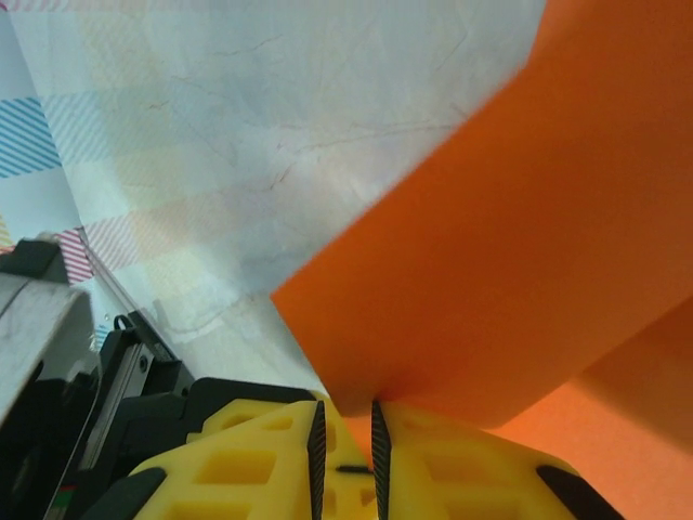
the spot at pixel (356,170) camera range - 0.12m.
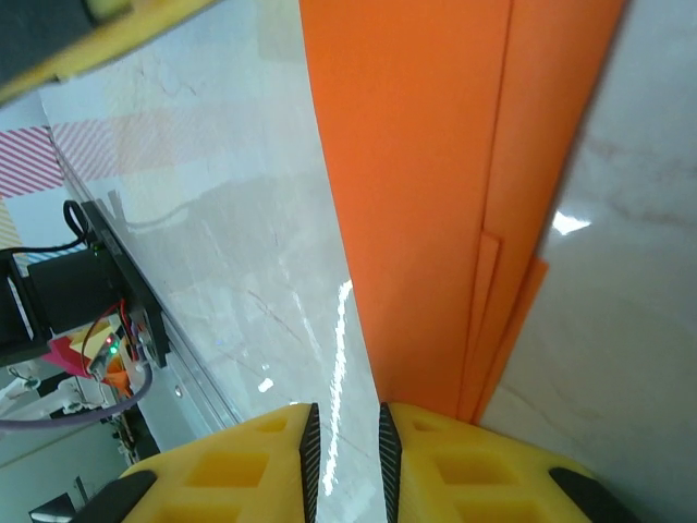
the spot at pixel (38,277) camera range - 0.33m.
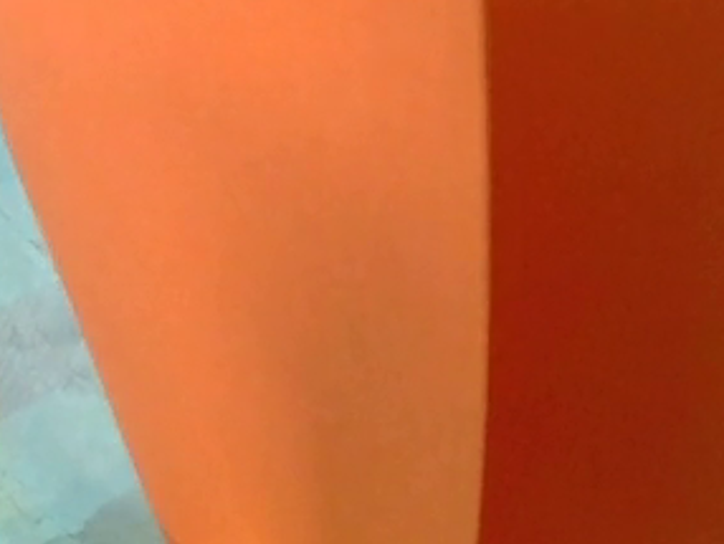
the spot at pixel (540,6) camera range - 0.07m.
